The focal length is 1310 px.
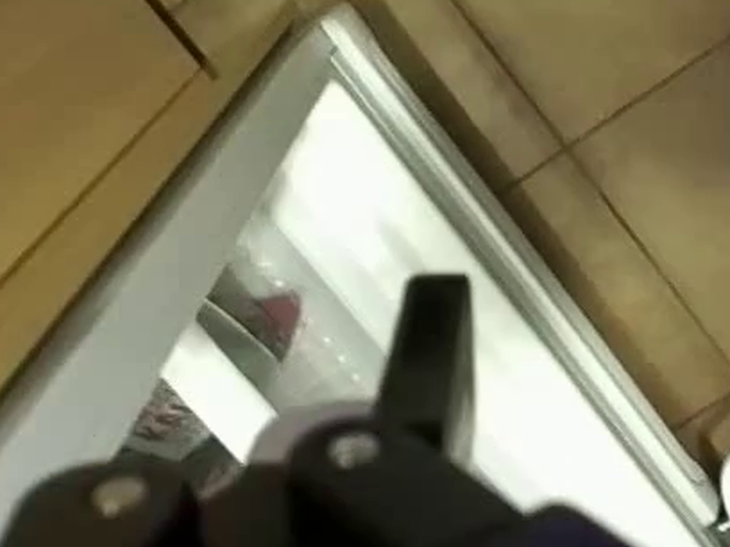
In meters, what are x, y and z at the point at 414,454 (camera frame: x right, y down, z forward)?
(0.005, 0.016, 0.117)

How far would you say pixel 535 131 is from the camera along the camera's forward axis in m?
1.33

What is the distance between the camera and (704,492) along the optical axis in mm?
1366

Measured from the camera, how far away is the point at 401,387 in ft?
0.43

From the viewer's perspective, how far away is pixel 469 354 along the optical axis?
14.3cm

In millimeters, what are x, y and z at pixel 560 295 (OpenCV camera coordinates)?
(201, 23, 1337)

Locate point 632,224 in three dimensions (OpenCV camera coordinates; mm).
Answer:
(280, -51, 1351)

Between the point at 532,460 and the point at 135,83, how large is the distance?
546 mm

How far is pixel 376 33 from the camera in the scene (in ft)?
4.28

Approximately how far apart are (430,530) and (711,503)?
4.344 ft

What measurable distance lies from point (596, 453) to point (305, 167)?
0.41 meters

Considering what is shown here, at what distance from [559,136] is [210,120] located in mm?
446

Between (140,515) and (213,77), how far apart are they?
1078mm

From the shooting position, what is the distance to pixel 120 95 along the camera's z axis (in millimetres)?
1098

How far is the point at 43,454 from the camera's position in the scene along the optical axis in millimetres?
592

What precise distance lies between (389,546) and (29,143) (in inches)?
33.60

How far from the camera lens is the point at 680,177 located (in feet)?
4.35

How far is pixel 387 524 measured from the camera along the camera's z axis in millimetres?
107
